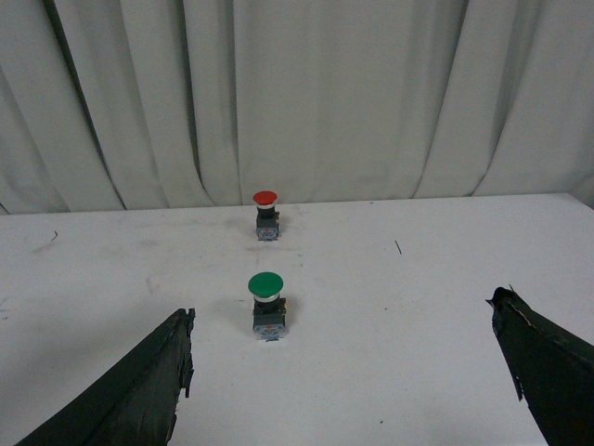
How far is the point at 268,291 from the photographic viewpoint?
1.320 feet

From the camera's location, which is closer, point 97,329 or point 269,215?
point 97,329

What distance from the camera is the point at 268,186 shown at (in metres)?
0.691

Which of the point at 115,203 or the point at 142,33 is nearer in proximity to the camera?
the point at 142,33

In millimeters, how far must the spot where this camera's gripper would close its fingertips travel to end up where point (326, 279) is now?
430

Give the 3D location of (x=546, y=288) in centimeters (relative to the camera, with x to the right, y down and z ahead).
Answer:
(33.8, 8.3, 49.8)

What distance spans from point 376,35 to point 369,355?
44.7cm

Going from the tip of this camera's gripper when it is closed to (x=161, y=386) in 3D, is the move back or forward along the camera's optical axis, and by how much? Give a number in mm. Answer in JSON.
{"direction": "back", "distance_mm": 18}

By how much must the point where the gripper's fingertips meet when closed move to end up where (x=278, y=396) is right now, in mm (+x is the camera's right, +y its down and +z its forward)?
(-27, 148, 271)

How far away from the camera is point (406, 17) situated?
53.1 cm

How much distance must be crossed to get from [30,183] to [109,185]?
0.151m

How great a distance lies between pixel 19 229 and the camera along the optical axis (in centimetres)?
67.8

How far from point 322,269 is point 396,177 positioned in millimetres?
261

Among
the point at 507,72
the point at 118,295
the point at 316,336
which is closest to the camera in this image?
the point at 316,336

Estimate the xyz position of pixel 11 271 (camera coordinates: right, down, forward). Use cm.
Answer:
(-44.4, 6.9, 56.8)

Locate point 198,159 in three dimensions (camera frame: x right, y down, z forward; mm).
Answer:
(-178, -122, 663)

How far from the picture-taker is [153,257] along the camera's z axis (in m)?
0.587

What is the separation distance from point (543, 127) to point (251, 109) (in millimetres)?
501

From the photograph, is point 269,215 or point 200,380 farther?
point 269,215

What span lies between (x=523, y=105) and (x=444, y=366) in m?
0.463

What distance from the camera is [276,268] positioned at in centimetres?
55.1

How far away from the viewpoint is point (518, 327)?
8.9 centimetres

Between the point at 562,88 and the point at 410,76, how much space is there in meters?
0.250

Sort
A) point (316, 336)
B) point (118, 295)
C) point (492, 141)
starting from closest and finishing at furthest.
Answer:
point (316, 336) → point (118, 295) → point (492, 141)

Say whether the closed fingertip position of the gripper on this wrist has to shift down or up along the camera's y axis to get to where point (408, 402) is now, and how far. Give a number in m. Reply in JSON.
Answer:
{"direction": "down", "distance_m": 0.150}

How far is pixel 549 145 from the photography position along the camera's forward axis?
25.79 inches

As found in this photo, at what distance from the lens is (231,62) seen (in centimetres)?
55.8
